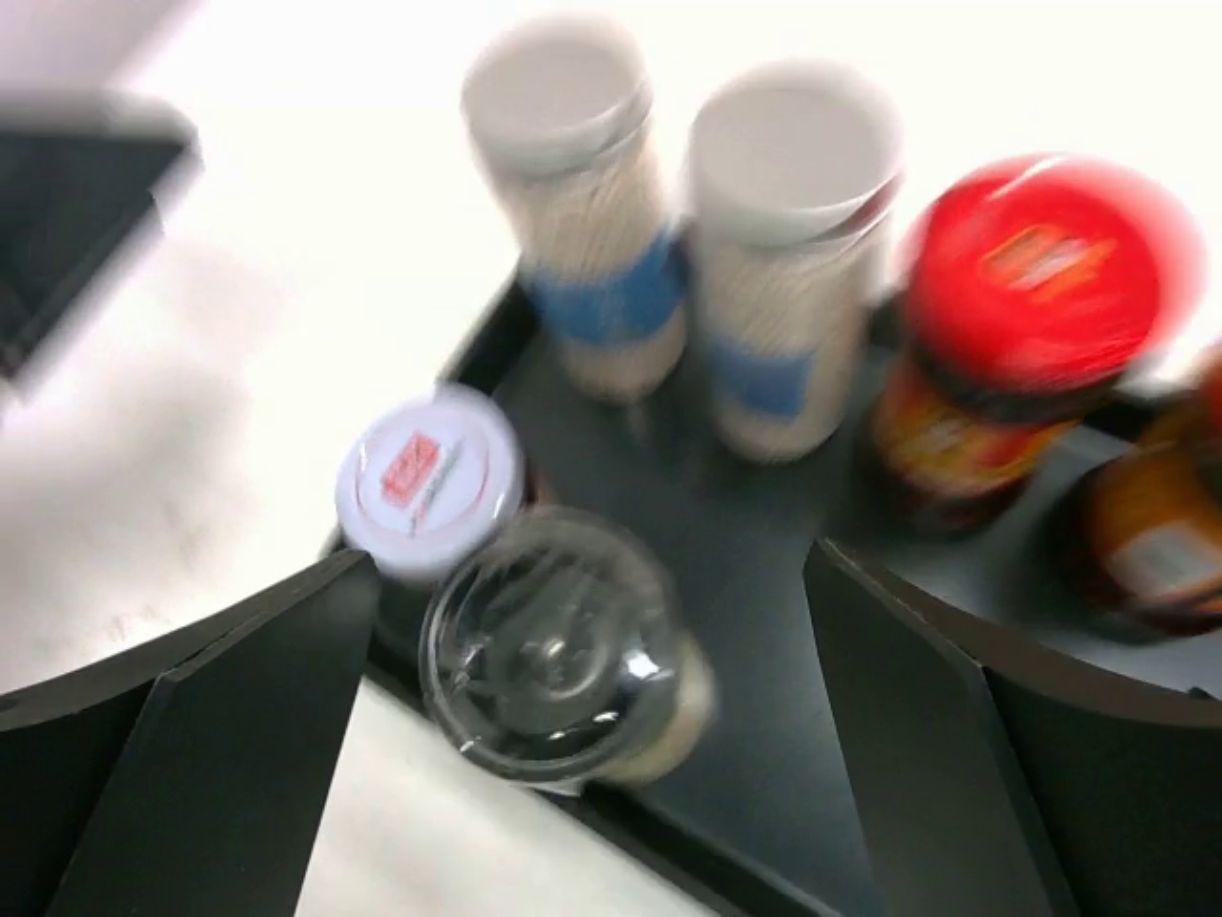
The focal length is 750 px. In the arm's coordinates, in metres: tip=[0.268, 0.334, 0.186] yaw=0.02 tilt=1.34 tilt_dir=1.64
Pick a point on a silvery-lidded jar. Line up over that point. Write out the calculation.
Silvery-lidded jar: at (566, 677)
Where the gripper would land: (612, 595)
Gap right in the image: about -0.011 m
Gap up in the image: about -0.018 m
Image right, in the arm's axes = (cos(yaw), sin(yaw)) = (cos(0.02), sin(0.02)) = (1.000, 0.020)
Image up, in the arm's axes = (-sin(yaw), cos(yaw)) = (-0.020, 1.000)
Move = gap right * image right + gap up * image up = -0.011 * (1.000, 0.020) + (-0.018) * (-0.020, 1.000) = (-0.011, -0.018) m
Goal = tip + move = (0.268, 0.334) + (-0.011, -0.018) = (0.257, 0.316) m
Length of the move = sqrt((-0.011)^2 + (-0.018)^2) = 0.021 m
Lined up before moving (within 0.02 m)? 0.021 >= 0.02, so no
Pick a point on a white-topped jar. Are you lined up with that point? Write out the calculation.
White-topped jar: at (430, 482)
Where the gripper would land: (612, 595)
Gap right in the image: about -0.067 m
Gap up in the image: about 0.053 m
Image right, in the arm's axes = (cos(yaw), sin(yaw)) = (cos(0.02), sin(0.02)) = (1.000, 0.020)
Image up, in the arm's axes = (-sin(yaw), cos(yaw)) = (-0.020, 1.000)
Move = gap right * image right + gap up * image up = -0.067 * (1.000, 0.020) + 0.053 * (-0.020, 1.000) = (-0.068, 0.052) m
Goal = tip + move = (0.268, 0.334) + (-0.068, 0.052) = (0.200, 0.386) m
Length of the move = sqrt((-0.068)^2 + 0.052^2) = 0.086 m
Lined up (within 0.02 m)? 0.086 >= 0.02, so no
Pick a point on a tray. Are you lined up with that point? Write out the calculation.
Tray: at (753, 830)
Where the gripper would land: (612, 595)
Gap right in the image: about 0.024 m
Gap up in the image: about -0.047 m
Image right, in the arm's axes = (cos(yaw), sin(yaw)) = (cos(0.02), sin(0.02)) = (1.000, 0.020)
Image up, in the arm's axes = (-sin(yaw), cos(yaw)) = (-0.020, 1.000)
Move = gap right * image right + gap up * image up = 0.024 * (1.000, 0.020) + (-0.047) * (-0.020, 1.000) = (0.025, -0.047) m
Goal = tip + move = (0.268, 0.334) + (0.025, -0.047) = (0.293, 0.287) m
Length of the move = sqrt(0.025^2 + (-0.047)^2) = 0.053 m
Lined up (within 0.02 m)? 0.053 >= 0.02, so no
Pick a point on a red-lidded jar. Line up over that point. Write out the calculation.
Red-lidded jar: at (1033, 300)
Where the gripper would land: (612, 595)
Gap right in the image: about 0.106 m
Gap up in the image: about 0.068 m
Image right, in the arm's axes = (cos(yaw), sin(yaw)) = (cos(0.02), sin(0.02)) = (1.000, 0.020)
Image up, in the arm's axes = (-sin(yaw), cos(yaw)) = (-0.020, 1.000)
Move = gap right * image right + gap up * image up = 0.106 * (1.000, 0.020) + 0.068 * (-0.020, 1.000) = (0.105, 0.070) m
Goal = tip + move = (0.268, 0.334) + (0.105, 0.070) = (0.373, 0.404) m
Length of the move = sqrt(0.105^2 + 0.070^2) = 0.126 m
Lined up before moving (within 0.02 m)? 0.126 >= 0.02, so no
